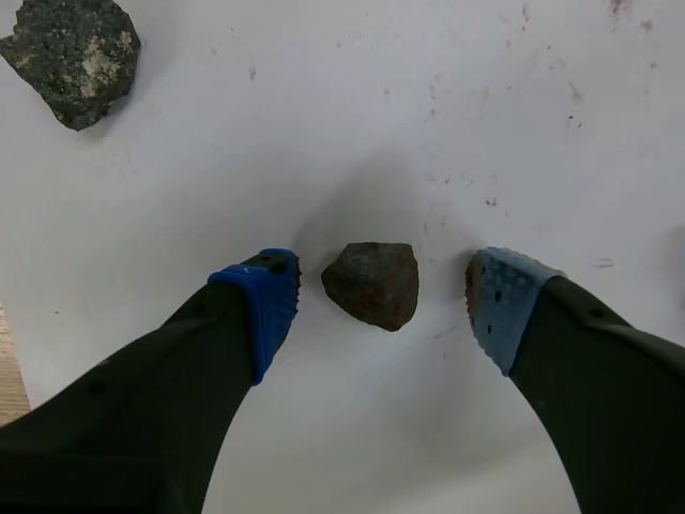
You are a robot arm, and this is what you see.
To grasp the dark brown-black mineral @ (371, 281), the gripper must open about 2.5 centimetres.
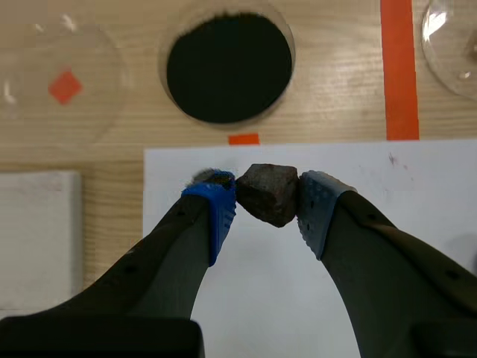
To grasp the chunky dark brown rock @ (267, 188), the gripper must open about 2.7 centimetres.
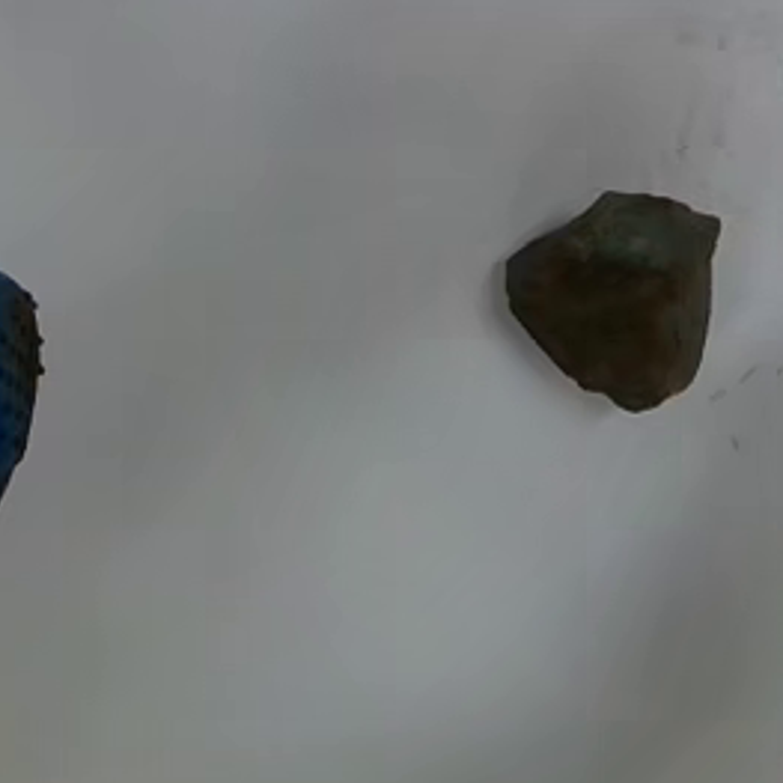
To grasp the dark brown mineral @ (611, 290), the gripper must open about 2.4 centimetres.
